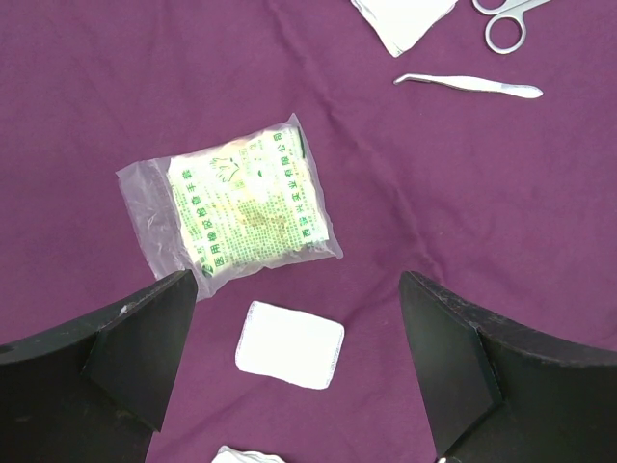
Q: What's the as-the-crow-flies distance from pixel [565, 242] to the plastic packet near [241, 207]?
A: 226 mm
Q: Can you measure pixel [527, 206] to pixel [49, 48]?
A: 333 mm
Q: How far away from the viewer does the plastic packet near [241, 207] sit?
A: 234 mm
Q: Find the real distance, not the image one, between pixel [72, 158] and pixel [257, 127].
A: 123 mm
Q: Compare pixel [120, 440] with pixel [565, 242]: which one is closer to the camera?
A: Pixel [120, 440]
